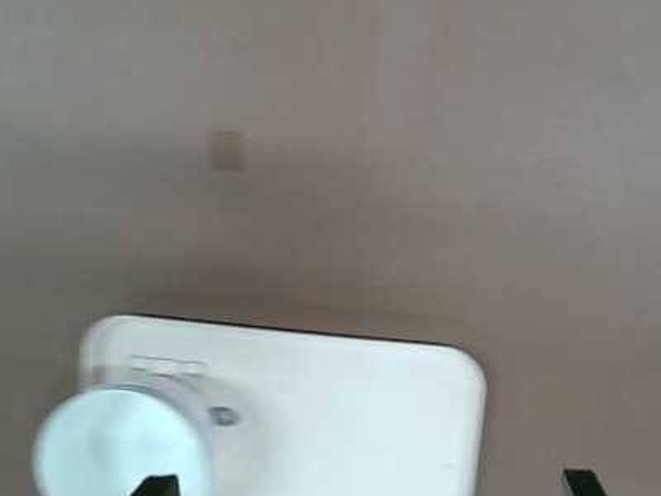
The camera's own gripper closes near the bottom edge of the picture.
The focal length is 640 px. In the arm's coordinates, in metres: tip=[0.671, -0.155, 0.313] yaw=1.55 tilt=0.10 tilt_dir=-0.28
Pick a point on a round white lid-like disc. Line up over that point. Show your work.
Round white lid-like disc: pixel (109, 437)
Going straight down, the gripper lands at: (412, 245)
Error right in the picture ≈ -0.236 m
Error up in the picture ≈ -0.142 m
Picture right, in the arm's axes = (cos(yaw), sin(yaw)) = (cos(1.55), sin(1.55)) = (0.021, 1.000)
Picture up, in the arm's axes = (-sin(yaw), cos(yaw)) = (-1.000, 0.021)
Move = error right × picture right + error up × picture up = -0.236 × (0.021, 1.000) + (-0.142) × (-1.000, 0.021) = (0.137, -0.239) m
Goal = tip + move = (0.671, -0.155) + (0.137, -0.239) = (0.808, -0.394) m
Length of the move = √(0.137² + (-0.239)²) = 0.275 m
Lined up already (within 0.02 m)? 0.275 ≥ 0.02, so no
